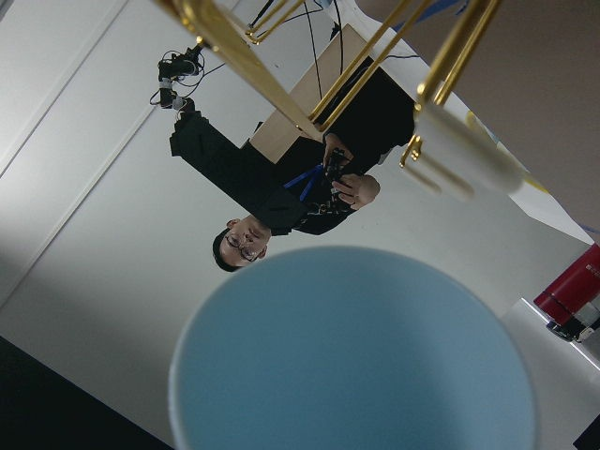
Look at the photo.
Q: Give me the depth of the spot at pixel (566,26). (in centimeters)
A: Somewhere near 29.5 cm.
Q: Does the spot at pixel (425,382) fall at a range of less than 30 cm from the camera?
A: yes
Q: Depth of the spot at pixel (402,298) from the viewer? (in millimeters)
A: Maybe 222 mm.
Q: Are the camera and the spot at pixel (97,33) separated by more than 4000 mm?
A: no
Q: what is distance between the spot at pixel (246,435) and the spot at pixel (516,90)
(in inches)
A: Looks like 16.2 in.
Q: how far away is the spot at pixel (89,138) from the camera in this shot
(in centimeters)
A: 246.2 cm from the camera.
